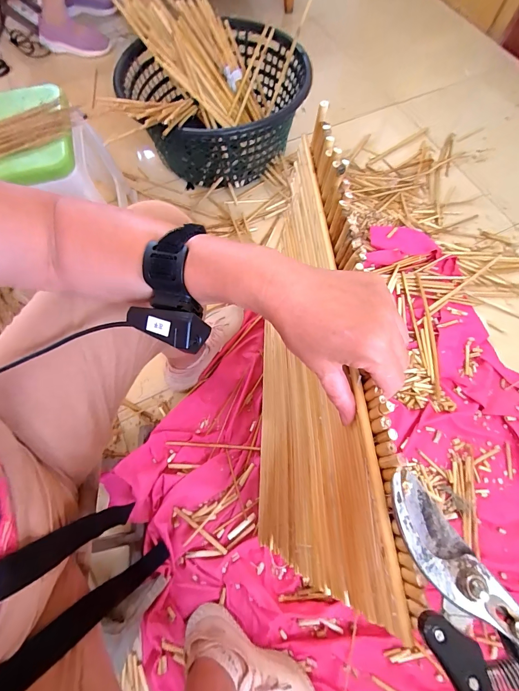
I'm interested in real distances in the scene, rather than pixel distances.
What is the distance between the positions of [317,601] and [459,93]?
1.551 metres

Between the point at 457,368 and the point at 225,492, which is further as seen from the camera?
the point at 457,368

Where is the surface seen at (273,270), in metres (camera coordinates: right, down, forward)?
(0.010, -0.054, 0.224)

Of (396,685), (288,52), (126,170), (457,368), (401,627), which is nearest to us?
(401,627)

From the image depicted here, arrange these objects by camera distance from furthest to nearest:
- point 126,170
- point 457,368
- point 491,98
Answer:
point 491,98
point 126,170
point 457,368

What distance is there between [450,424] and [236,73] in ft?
3.600

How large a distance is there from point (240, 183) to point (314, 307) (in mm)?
841

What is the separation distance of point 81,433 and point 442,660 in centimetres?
38.5

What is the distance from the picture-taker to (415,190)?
0.927 meters

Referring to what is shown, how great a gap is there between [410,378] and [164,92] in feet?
3.522

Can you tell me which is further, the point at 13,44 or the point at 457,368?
the point at 13,44

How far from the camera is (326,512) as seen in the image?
0.317 m

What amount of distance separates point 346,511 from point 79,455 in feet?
1.062

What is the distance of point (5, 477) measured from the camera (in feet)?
1.022

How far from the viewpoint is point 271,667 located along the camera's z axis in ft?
1.762

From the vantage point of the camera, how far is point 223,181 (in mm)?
903

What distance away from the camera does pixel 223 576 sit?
618 mm

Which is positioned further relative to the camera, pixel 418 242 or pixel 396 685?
pixel 418 242

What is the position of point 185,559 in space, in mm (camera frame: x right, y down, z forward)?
(-138, 400, 632)

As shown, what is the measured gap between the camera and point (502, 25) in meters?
1.212

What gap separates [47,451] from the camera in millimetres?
378

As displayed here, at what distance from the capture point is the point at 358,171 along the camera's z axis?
960 millimetres

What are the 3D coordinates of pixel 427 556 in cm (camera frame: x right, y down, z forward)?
(9.8, 12.2, 19.1)
